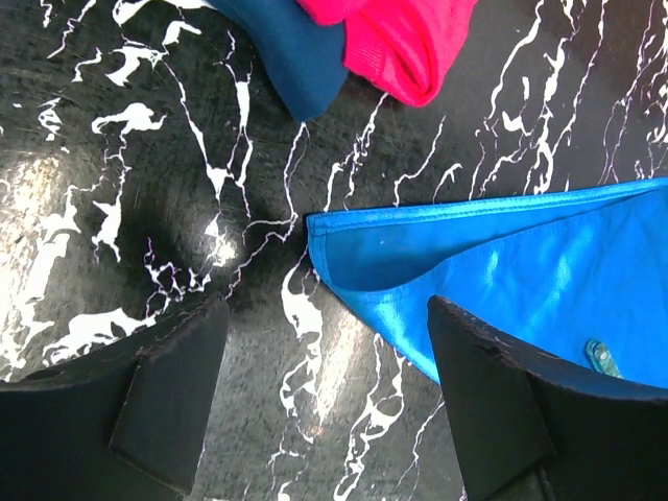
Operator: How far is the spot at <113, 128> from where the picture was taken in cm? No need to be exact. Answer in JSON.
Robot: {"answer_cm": 14}
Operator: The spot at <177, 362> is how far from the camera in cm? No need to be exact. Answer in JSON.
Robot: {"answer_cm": 10}
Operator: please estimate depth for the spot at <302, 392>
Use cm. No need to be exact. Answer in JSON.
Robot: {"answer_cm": 19}
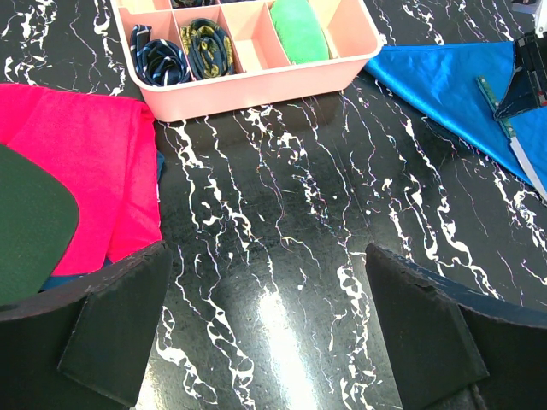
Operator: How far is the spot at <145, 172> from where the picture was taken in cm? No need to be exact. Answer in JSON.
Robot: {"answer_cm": 38}
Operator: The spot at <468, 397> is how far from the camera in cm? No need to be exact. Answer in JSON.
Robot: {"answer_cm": 8}
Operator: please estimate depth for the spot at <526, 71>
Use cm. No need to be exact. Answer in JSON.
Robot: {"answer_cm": 45}
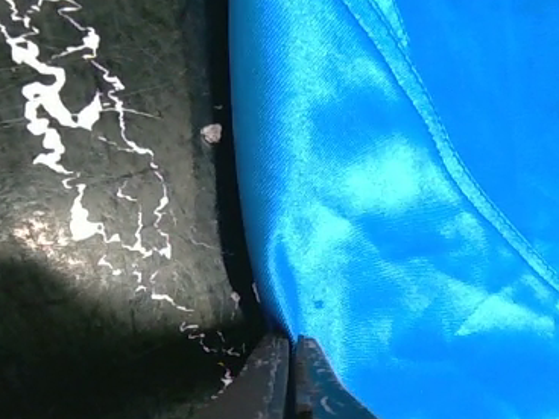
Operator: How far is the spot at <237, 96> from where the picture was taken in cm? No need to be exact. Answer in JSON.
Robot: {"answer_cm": 14}
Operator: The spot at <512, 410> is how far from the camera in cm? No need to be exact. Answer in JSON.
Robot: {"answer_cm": 19}
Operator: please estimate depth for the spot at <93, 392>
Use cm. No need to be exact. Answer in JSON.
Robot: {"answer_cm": 13}
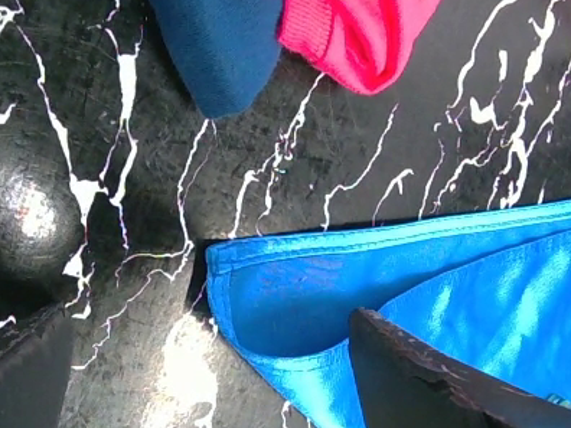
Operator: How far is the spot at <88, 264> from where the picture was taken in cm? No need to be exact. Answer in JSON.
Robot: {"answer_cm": 15}
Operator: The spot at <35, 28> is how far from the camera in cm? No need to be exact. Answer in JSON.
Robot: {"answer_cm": 13}
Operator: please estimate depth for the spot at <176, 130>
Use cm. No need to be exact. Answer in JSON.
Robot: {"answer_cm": 16}
